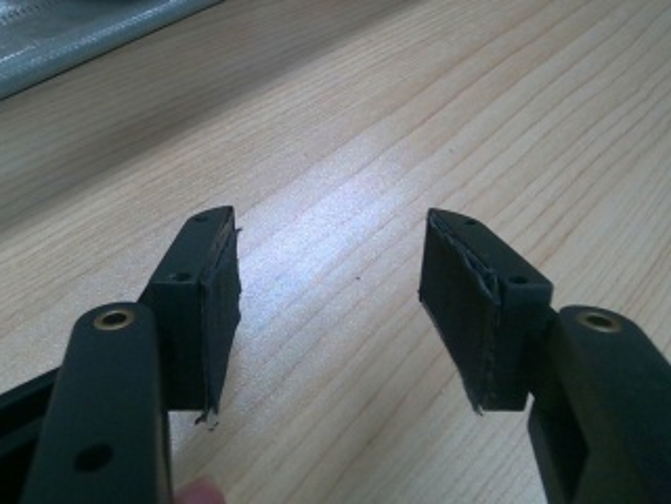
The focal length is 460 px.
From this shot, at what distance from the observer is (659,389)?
0.060m

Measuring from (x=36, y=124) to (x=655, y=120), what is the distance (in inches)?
9.26

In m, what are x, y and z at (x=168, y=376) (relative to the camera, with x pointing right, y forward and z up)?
(-0.029, 0.076, -0.021)

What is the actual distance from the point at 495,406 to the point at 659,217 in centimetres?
13.4

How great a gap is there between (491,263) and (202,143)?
0.102 meters

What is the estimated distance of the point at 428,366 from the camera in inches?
5.14

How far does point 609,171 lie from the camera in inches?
7.07

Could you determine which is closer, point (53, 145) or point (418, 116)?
point (53, 145)

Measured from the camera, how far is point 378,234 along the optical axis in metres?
0.145

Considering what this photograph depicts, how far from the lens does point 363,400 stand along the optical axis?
12.2 cm

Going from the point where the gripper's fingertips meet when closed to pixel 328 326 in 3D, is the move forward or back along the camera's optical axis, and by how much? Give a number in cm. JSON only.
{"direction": "forward", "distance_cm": 2.1}

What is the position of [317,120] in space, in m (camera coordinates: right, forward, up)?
(-0.006, 0.160, 0.046)

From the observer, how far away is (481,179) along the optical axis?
16.4cm

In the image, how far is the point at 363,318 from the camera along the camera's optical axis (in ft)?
0.434

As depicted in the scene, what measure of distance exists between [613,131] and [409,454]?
15.4 centimetres

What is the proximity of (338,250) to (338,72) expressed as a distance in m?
0.074

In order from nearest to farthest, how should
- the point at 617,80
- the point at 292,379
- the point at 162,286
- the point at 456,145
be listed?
1. the point at 162,286
2. the point at 292,379
3. the point at 456,145
4. the point at 617,80

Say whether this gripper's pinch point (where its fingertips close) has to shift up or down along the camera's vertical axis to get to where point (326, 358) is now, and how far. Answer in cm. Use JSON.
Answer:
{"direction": "down", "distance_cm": 3.4}

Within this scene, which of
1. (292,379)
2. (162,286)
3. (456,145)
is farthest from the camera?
(456,145)

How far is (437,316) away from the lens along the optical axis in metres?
0.103

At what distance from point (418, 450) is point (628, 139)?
0.152 metres

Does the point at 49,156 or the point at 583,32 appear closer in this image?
the point at 49,156

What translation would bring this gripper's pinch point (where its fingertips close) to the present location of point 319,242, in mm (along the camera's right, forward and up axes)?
(-2, 32, -2)

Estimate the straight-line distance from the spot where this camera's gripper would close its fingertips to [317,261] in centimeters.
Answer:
3.0

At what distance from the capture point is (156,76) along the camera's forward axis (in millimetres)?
153

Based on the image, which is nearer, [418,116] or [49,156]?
[49,156]

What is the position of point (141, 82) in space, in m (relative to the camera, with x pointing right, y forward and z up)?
(-0.066, 0.150, 0.058)
